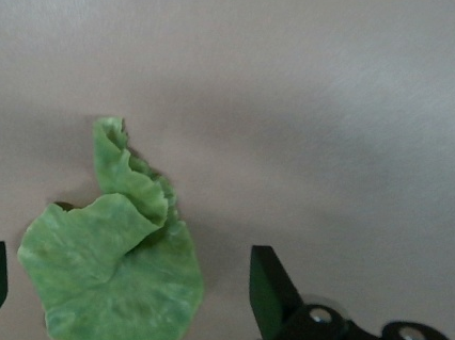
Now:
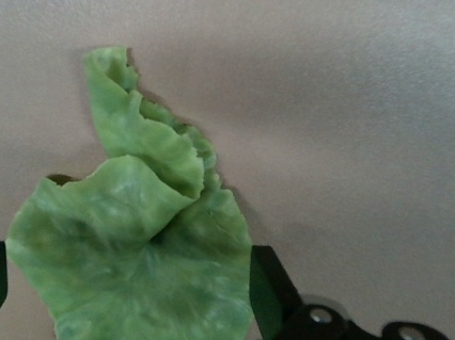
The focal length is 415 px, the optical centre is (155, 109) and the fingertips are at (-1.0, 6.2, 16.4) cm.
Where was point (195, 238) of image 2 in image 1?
[158, 254]
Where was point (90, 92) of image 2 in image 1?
[94, 148]
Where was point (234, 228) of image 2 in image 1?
[185, 248]
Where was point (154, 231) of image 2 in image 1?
[129, 247]
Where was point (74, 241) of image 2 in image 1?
[70, 251]
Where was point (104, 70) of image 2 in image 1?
[105, 134]
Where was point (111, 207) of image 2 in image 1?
[101, 228]
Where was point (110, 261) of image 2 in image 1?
[95, 267]
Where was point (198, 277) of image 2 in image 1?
[156, 283]
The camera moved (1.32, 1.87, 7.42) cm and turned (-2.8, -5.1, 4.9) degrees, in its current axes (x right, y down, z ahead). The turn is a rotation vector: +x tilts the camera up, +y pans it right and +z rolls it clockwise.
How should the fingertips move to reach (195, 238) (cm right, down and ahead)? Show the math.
Same point in image 1: (158, 254)
Lens distortion: small, but the parallax is too slight for a reliable depth
Depth by eye ≈ 17.2 cm
Right of the camera = (x − centre x) × depth ÷ focal length = (195 − 155) × 17.2 ÷ 415 = 1.7 cm
Down from the camera = (y − centre y) × depth ÷ focal length = (238 − 109) × 17.2 ÷ 415 = 5.3 cm
Offset = (right, down, depth) − fingertips = (1.7, 5.3, 17.2) − (-1.0, 6.2, 16.4) = (2.7, -0.9, 0.8) cm
Between the fingers? maybe
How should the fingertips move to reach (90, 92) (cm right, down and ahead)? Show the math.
Same point in image 1: (94, 148)
Lens distortion: small
With the camera's turn undone = (94, 148) rotated by (2.8, 5.1, -4.9) degrees = (134, 131)
Shift in x = 134 − 90 = 44 px
Pixels from centre = 134 − 155 = -21 px
Depth = (focal length × move right − pixels from centre × move ahead) ÷ shift = (415 × 1.32 − (-21) × 7.42) ÷ 44 = (547.8 − (-155.82)) ÷ 44 = 703.62 ÷ 44 = 16.0 cm
Right of the camera = (x − centre x) × depth ÷ focal length = (90 − 155) × 16.0 ÷ 415 = -2.5 cm
Down from the camera = (y − centre y) × depth ÷ focal length = (92 − 109) × 16.0 ÷ 415 = -0.7 cm
Offset = (right, down, depth) − fingertips = (-2.5, -0.7, 16.0) − (-1.0, 6.2, 16.4) = (-1.5, -6.9, -0.4) cm
Between the fingers? no
